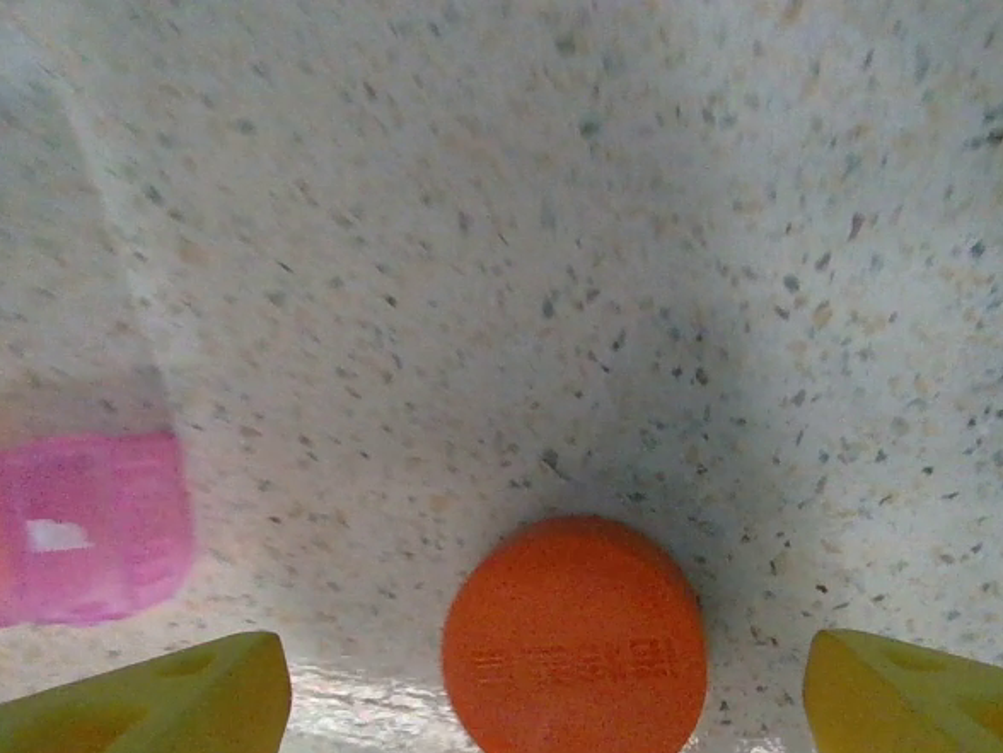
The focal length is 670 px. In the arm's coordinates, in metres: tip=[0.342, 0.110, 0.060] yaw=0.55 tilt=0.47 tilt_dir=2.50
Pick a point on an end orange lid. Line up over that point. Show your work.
End orange lid: pixel (575, 647)
Spot straight below the gripper: (573, 600)
Offset right in the picture ≈ 0.001 m
Offset up in the picture ≈ -0.009 m
Picture right, in the arm's axes = (cos(yaw), sin(yaw)) = (cos(0.55), sin(0.55)) = (0.853, 0.523)
Picture up, in the arm's axes = (-sin(yaw), cos(yaw)) = (-0.523, 0.853)
Move = offset right × picture right + offset up × picture up = 0.001 × (0.853, 0.523) + (-0.009) × (-0.523, 0.853) = (0.006, -0.007) m
New position = tip + move = (0.342, 0.110) + (0.006, -0.007) = (0.348, 0.103) m
Length of the move = √(0.006² + (-0.007)²) = 0.009 m
Lined up before moving (within 0.02 m)? 0.009 < 0.02, so yes
